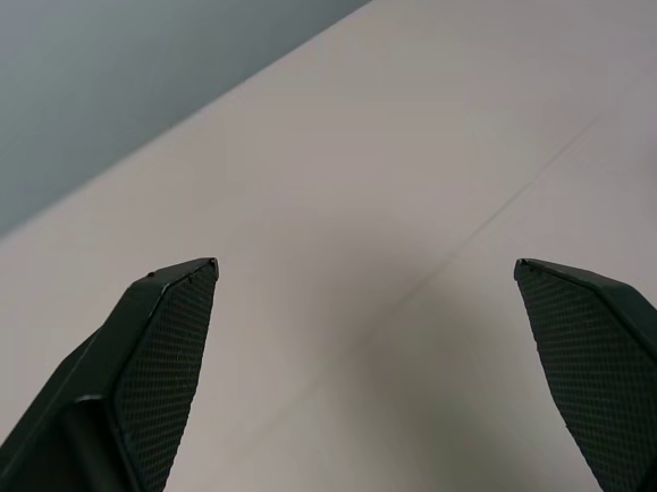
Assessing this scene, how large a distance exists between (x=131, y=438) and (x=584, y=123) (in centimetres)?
45.1

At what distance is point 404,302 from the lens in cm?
32.6

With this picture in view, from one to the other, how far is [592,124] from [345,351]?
304mm

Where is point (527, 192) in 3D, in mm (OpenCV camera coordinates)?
(163, -45, 370)

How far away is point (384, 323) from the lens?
0.32 m

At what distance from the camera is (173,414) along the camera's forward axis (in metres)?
0.08

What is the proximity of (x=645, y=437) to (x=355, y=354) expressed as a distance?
0.25 meters

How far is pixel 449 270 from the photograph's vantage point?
1.104 feet

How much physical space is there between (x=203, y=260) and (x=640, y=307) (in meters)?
0.08

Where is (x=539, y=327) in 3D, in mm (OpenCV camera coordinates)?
(45, 17, 96)

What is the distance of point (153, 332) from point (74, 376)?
0.040ft

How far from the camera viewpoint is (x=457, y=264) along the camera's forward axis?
0.34 meters

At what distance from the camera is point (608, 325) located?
72mm

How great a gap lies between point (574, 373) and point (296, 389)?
235 mm

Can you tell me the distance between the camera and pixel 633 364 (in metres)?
0.07

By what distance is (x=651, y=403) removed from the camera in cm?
6.3

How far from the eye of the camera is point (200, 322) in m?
0.09

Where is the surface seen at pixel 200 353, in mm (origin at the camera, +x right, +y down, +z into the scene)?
(-27, 22, 93)
